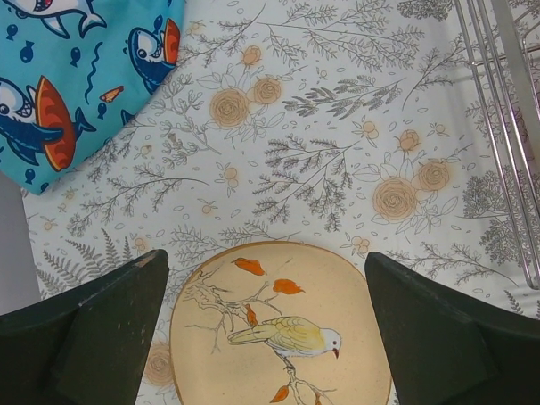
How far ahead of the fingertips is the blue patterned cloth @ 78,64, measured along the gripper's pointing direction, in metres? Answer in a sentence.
The remaining forward travel before the fingers are even with the blue patterned cloth @ 78,64 is 0.226 metres.
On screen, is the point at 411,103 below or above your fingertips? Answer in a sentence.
In the image, the point at 411,103 is above the fingertips.
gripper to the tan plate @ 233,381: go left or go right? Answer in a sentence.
In the photo, the tan plate @ 233,381 is found to the left of the gripper.
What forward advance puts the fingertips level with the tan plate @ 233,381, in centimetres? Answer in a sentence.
Counting only the direction the gripper points, the tan plate @ 233,381 is ahead of the jaw tips by 0.9 centimetres.
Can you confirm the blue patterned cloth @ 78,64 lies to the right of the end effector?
No.
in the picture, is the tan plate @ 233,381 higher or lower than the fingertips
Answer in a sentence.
In the picture, the tan plate @ 233,381 appears lower than the fingertips.
